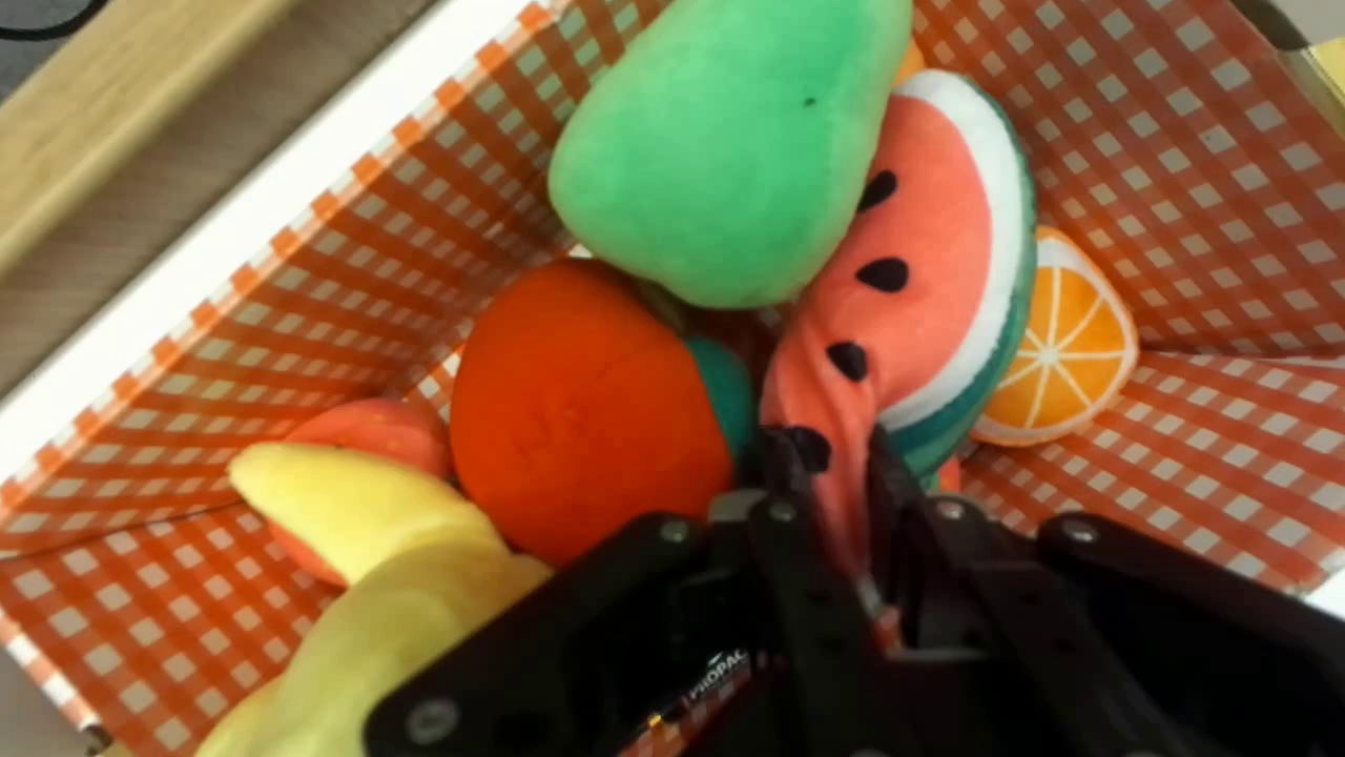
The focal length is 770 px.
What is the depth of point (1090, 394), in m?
0.205
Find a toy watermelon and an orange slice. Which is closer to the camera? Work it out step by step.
Toy watermelon: pixel (925, 285), depth ≈ 15.6 cm
Orange slice: pixel (1055, 352), depth ≈ 20.1 cm
Compare the depths: 15.6 < 20.1
Answer: toy watermelon
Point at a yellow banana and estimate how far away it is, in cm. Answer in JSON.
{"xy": [388, 598], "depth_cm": 14.0}
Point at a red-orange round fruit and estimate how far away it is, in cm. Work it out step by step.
Pixel: (582, 420)
Edge pixels: (509, 543), (662, 318)
Apparent size = sqrt((662 - 509)^2 + (543 - 318)^2) = 272 px
Real size ≈ 6.3 cm
Distance from the camera = focal length * real size / apparent size = 770 * 6.3 / 272 = 17.8 cm
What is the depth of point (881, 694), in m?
0.079
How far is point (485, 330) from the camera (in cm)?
18.2
